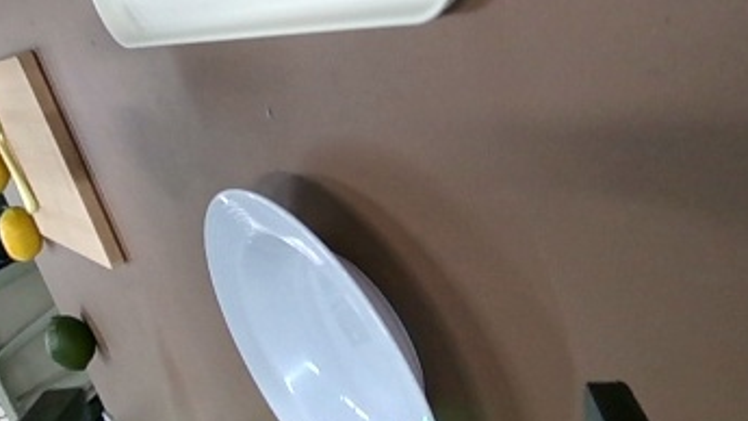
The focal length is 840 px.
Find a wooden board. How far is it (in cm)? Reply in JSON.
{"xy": [70, 215], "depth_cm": 93.3}
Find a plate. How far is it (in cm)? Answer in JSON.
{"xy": [326, 348], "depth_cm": 51.4}
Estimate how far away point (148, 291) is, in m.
0.860
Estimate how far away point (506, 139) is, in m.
0.317
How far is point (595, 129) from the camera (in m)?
0.278
